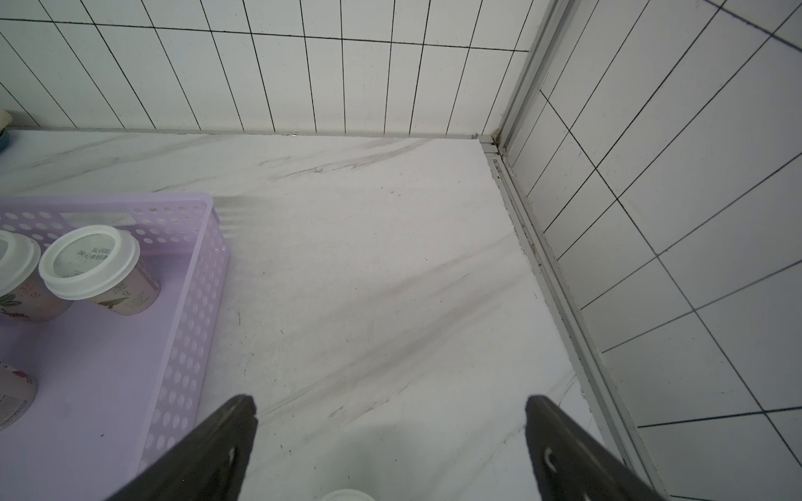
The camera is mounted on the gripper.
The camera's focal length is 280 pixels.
[request] Is the yogurt cup at (93, 266) in the direction the gripper goes when it moves right in the camera image?
(a) yes (b) no
[reply] b
[request] Relative to the gripper in the camera image, which side does the yogurt cup at (93, 266) leave unoccupied, right or left?
(a) right (b) left
[reply] a
